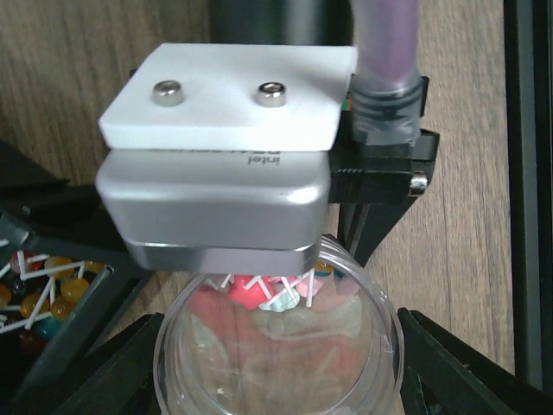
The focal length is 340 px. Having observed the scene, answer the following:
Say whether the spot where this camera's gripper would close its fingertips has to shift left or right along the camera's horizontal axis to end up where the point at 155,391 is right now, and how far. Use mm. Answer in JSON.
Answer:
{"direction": "left", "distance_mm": 36}

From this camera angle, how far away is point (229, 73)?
0.230ft

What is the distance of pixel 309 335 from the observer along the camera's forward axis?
0.19 m

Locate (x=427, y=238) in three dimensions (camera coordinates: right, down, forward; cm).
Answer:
(9.1, 1.7, 20.8)

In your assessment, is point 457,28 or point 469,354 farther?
point 457,28

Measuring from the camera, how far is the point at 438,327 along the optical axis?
8.4 centimetres

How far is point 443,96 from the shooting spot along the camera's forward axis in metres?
0.20

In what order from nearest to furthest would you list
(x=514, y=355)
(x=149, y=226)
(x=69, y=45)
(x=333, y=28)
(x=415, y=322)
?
1. (x=149, y=226)
2. (x=415, y=322)
3. (x=333, y=28)
4. (x=69, y=45)
5. (x=514, y=355)

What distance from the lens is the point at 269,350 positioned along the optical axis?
206mm

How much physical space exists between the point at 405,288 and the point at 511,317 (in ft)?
0.24

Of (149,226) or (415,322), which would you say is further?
(415,322)

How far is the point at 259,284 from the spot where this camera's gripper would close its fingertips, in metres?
0.08

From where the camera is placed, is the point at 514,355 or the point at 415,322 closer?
the point at 415,322

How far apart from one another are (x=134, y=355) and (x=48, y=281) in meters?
0.16

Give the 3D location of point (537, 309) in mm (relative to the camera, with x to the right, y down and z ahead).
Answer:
(166, 64, 215)

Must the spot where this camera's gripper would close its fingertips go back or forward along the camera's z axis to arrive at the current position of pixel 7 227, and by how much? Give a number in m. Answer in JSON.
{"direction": "forward", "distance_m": 0.028}

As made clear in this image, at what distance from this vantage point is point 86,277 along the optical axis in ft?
0.67

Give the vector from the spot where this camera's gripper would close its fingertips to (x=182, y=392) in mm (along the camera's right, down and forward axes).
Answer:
(-32, 24, 13)

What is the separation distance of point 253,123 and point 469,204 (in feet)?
0.63

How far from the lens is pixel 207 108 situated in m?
0.06

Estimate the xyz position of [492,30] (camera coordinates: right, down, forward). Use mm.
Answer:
(122, -103, 192)

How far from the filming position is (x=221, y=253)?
64 mm

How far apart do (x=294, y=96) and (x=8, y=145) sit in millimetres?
203

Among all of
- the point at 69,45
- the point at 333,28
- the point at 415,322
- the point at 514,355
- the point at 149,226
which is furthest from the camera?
the point at 514,355

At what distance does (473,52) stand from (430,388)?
190mm

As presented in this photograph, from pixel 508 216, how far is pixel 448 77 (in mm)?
93

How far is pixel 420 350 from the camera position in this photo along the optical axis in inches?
3.43
